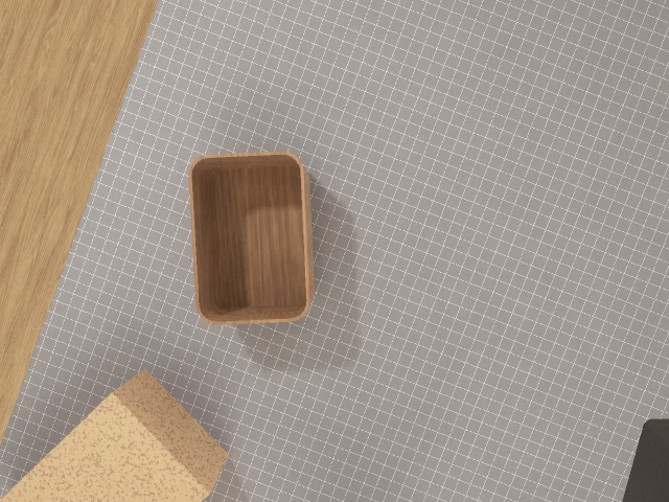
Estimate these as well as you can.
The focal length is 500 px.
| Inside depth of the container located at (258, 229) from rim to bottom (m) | 0.08 |
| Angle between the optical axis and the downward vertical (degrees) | 3 |
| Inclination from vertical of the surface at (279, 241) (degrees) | 90 |
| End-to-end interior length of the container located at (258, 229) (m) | 0.14 |
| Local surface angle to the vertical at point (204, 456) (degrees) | 0 |
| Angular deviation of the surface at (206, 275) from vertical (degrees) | 0 |
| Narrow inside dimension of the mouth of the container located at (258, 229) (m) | 0.09 |
